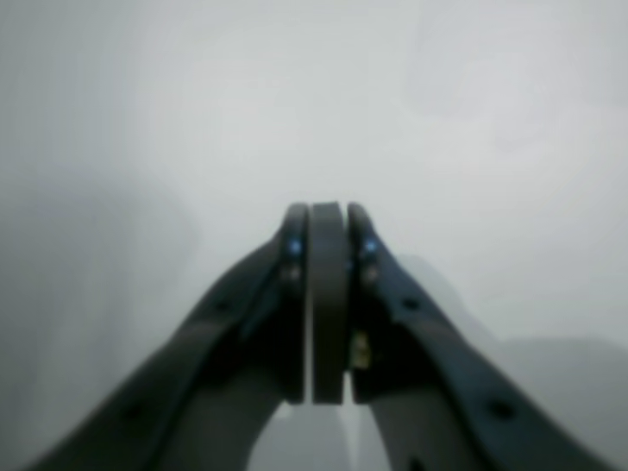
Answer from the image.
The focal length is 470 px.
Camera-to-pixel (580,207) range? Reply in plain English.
Seen from the camera, pixel (580,207) lies at a depth of 15.3 cm.
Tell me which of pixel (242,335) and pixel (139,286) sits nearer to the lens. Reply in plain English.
Between pixel (139,286) and pixel (242,335), the nearer to the camera turns out to be pixel (242,335).
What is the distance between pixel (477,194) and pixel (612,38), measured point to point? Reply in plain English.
Between pixel (477,194) and pixel (612,38), the distance is 6.5 cm.
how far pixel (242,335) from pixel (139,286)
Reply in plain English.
Pixel (242,335) and pixel (139,286) sit about 10.8 cm from each other.
